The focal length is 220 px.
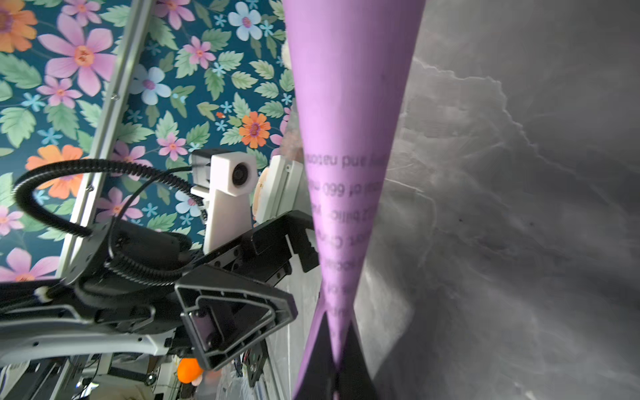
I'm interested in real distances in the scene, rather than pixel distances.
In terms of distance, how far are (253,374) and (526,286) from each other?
45.1 centimetres

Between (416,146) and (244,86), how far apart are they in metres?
0.605

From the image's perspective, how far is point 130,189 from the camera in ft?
1.947

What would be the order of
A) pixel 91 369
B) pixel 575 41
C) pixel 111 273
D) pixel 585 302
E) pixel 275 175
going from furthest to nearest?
1. pixel 91 369
2. pixel 275 175
3. pixel 111 273
4. pixel 575 41
5. pixel 585 302

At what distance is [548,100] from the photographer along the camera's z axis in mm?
155

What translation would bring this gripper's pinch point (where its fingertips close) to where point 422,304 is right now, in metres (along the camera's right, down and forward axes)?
(0.078, 0.037, 0.096)

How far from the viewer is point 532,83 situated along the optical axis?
16.5cm

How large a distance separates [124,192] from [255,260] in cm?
59.4

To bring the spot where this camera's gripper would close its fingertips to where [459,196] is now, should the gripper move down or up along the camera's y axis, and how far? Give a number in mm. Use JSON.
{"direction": "up", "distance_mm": 49}

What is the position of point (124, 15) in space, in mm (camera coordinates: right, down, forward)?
(-469, -380, 508)

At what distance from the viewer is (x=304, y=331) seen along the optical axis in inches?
12.75

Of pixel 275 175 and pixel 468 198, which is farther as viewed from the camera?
pixel 275 175

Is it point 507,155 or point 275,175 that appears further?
point 275,175

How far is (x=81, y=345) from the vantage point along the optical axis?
23.8 cm

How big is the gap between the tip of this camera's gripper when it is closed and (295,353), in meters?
0.291

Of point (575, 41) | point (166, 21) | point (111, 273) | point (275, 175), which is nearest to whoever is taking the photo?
point (575, 41)

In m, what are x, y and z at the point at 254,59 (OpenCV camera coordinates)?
(-0.223, -0.374, 0.664)

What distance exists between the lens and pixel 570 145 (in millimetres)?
140

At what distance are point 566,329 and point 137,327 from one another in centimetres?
33.9

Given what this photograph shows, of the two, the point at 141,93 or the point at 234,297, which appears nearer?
the point at 234,297

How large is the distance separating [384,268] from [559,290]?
0.131 m

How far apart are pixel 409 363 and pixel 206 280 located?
0.174m

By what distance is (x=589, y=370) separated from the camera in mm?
112

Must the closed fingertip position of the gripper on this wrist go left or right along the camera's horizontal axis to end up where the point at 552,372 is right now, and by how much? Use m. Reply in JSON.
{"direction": "right", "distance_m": 0.121}

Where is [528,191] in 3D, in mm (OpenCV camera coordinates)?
(134, -2, 151)

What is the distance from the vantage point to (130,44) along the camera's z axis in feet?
1.664

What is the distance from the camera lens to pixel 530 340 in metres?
0.133
